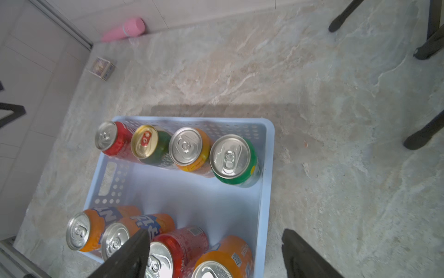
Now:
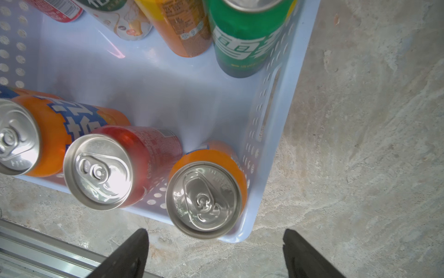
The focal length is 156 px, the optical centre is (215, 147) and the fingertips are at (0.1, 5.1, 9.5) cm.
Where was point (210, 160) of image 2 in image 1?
[216, 260]
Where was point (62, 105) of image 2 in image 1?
[140, 221]
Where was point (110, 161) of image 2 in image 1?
[161, 259]
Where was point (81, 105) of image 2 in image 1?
[148, 216]
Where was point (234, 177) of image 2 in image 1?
[231, 273]
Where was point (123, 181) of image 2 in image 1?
[167, 273]
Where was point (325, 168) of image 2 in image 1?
[335, 261]
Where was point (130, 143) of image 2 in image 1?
[172, 246]
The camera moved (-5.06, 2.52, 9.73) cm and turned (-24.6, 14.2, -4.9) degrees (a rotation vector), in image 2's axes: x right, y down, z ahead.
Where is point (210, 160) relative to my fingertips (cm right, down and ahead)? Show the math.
Same point in image 1: (216, 260)
Lens distortion: small
With the camera's turn undone = (216, 260) rotated by (24.6, -14.2, 4.9) degrees = (174, 178)
Parallax in x = 174 − 210 = -36 px
Pixels from centre = 174 − 215 = -41 px
Depth = (focal length × move right − pixels from centre × move ahead) ÷ parallax = (156 × (-5.06) − (-41) × 9.73) ÷ (-36) = (-789.36 − (-398.93)) ÷ (-36) = -390.43 ÷ (-36) = 10.8 cm
Right of the camera = (x − centre x) × depth ÷ focal length = (210 − 215) × 10.8 ÷ 156 = -0.3 cm
Down from the camera = (y − centre y) × depth ÷ focal length = (160 − 147) × 10.8 ÷ 156 = 0.9 cm
Offset = (right, down, depth) − fingertips = (-0.3, 0.9, 10.8) − (0.1, 5.1, 9.5) = (-0.4, -4.2, 1.3) cm
Would the fingertips close on that exact spot? no
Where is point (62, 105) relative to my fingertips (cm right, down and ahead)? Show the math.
Same point in image 1: (140, 221)
Lens distortion: small, but non-square pixels can throw off triangulation
Depth by eye ≈ 13.9 cm
Right of the camera ≈ -13.6 cm
Down from the camera ≈ -3.5 cm
Offset = (right, down, depth) − fingertips = (-13.6, -3.5, 13.9) − (0.1, 5.1, 9.5) = (-13.7, -8.6, 4.4) cm
Would the fingertips close on that exact spot? no
